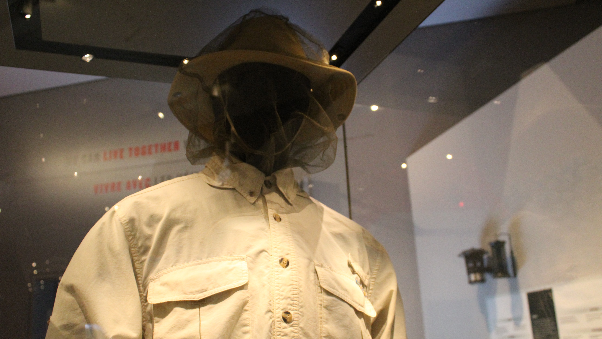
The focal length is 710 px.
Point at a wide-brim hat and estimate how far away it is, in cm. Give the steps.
Pixel: (261, 49)
Edges: (174, 78), (350, 73)
Size in the image = sqrt((350 - 174)^2 + (78 - 73)^2) = 176 px
Actual size ≈ 32.4 cm
Depth = focal length * actual size / size in the image = 710 * 32.4 / 176 = 130.7 cm
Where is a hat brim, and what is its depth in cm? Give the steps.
Pixel: (303, 66)
Edges: (182, 64), (356, 87)
Size in the image = sqrt((356 - 182)^2 + (87 - 64)^2) = 176 px
Actual size ≈ 32.6 cm
Depth = focal length * actual size / size in the image = 710 * 32.6 / 176 = 131.5 cm
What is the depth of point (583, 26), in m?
1.472
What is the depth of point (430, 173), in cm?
172.7
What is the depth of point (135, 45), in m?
1.338
